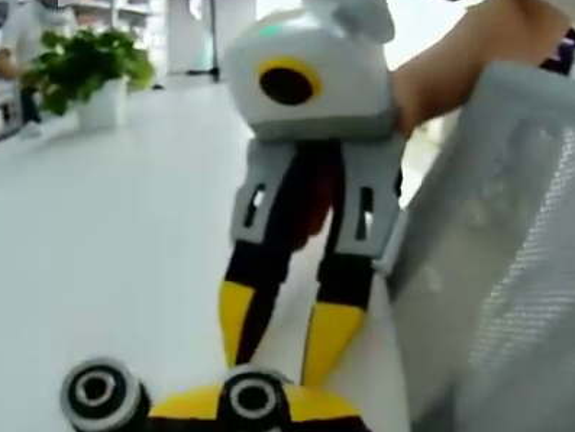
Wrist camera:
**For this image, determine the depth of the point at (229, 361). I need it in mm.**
139

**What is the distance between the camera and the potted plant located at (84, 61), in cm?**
55.4

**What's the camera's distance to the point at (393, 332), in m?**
0.175

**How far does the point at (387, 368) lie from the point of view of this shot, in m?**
0.151

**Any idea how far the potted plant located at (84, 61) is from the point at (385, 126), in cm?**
74.5

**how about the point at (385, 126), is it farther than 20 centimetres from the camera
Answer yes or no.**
no

